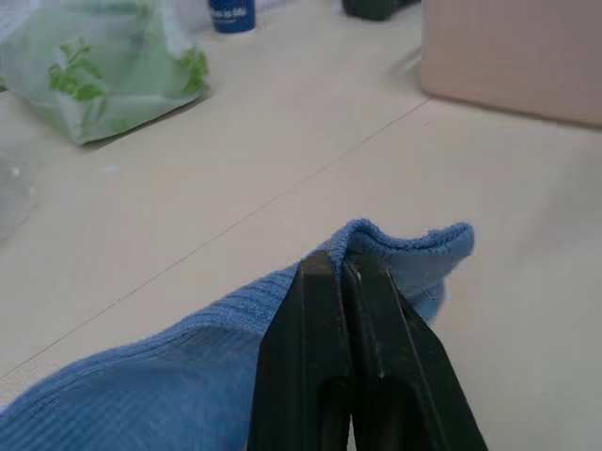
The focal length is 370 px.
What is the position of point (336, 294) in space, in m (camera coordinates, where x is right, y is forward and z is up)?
(0.007, 0.070, -0.013)

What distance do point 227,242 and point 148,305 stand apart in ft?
0.20

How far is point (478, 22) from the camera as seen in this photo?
294 mm

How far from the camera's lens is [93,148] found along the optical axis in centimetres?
34.5

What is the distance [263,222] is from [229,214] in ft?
0.09

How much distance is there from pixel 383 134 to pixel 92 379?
0.27 meters

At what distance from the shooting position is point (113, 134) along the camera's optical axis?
0.34 m

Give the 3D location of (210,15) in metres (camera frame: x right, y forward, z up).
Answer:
(-0.128, 0.531, 0.301)

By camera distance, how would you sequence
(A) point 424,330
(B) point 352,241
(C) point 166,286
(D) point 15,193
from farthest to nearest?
(D) point 15,193, (C) point 166,286, (B) point 352,241, (A) point 424,330

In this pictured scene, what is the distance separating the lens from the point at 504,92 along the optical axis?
0.32m

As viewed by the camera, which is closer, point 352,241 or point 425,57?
point 352,241

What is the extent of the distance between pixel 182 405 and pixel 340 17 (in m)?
0.61

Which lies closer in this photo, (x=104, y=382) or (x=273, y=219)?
(x=104, y=382)

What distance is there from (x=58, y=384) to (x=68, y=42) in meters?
0.33

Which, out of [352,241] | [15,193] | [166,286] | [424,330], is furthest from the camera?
[15,193]

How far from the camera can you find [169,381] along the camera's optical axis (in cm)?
11.4

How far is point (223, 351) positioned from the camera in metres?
0.11

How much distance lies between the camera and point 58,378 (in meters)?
0.12

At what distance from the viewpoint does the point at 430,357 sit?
0.203 feet

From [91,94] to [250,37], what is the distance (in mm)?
307

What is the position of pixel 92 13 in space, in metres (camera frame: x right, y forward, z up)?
(-0.200, 0.358, 0.205)

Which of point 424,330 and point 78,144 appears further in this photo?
point 78,144

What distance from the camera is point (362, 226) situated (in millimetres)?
90
